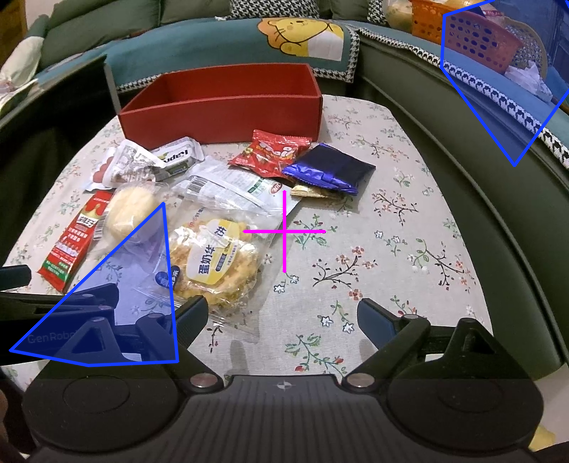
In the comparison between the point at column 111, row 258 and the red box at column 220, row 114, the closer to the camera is the point at column 111, row 258.
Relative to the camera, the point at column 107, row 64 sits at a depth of 49.0cm.
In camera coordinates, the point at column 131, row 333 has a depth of 7.6cm.
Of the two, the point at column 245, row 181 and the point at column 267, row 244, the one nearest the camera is the point at column 267, row 244.
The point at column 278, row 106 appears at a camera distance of 30.5cm.
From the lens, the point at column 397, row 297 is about 20.8cm away.
